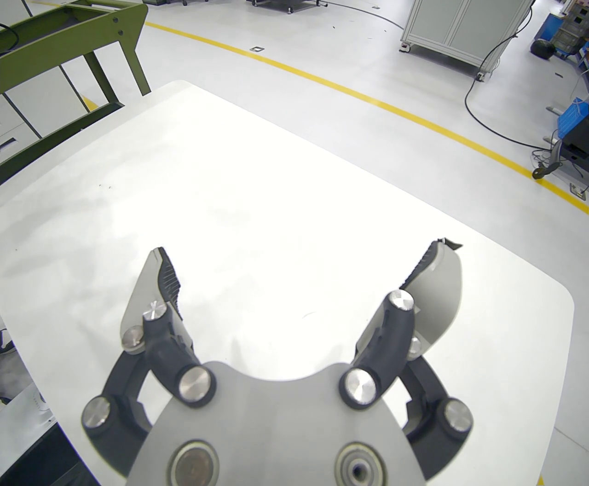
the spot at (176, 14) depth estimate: 2939 mm.
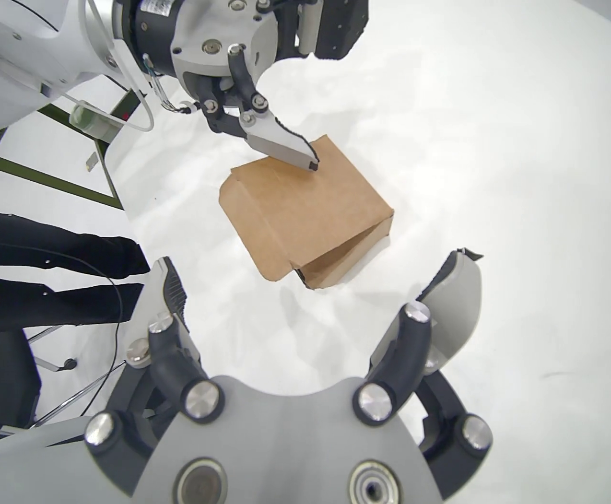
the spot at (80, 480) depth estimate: 234 mm.
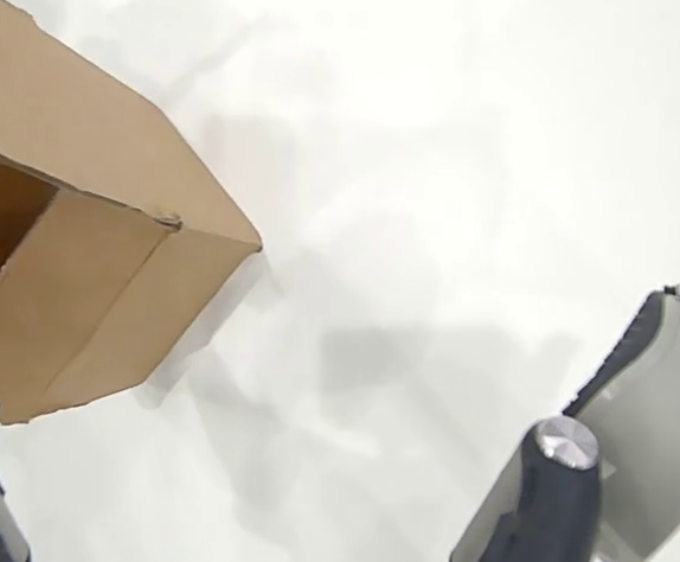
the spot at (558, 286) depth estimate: 207 mm.
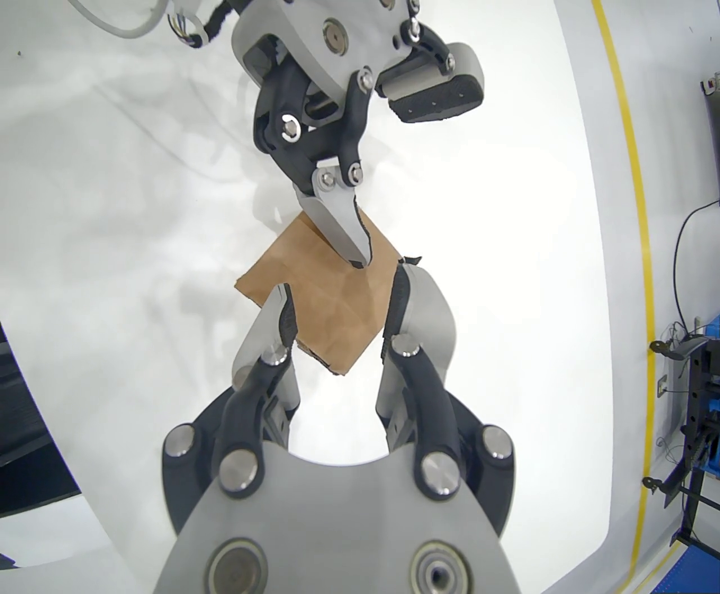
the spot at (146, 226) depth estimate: 203 mm.
